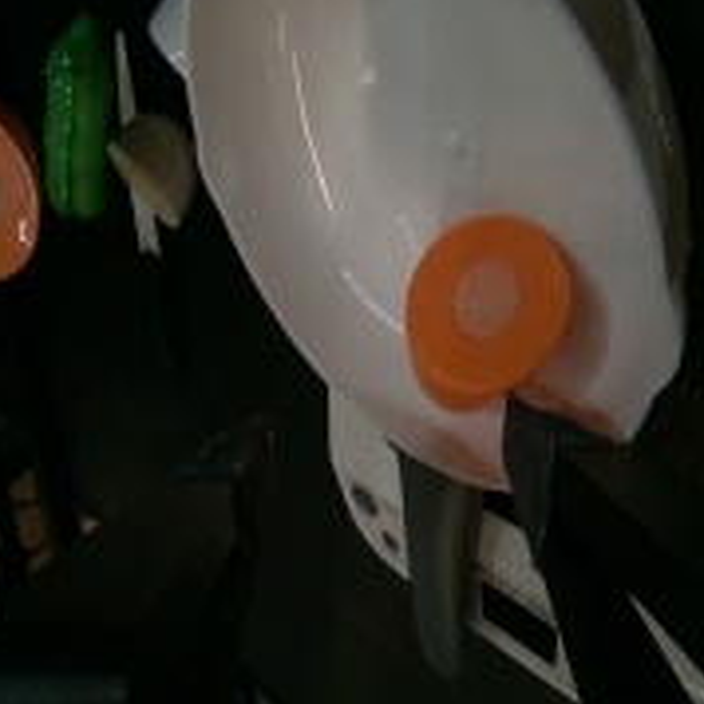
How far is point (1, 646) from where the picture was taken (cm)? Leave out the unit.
7.2
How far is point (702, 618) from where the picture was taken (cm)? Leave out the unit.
7.4
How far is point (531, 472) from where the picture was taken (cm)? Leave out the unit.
12.7
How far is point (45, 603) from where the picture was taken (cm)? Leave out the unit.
7.8
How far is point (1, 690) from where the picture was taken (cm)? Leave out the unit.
7.0
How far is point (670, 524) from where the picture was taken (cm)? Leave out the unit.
8.7
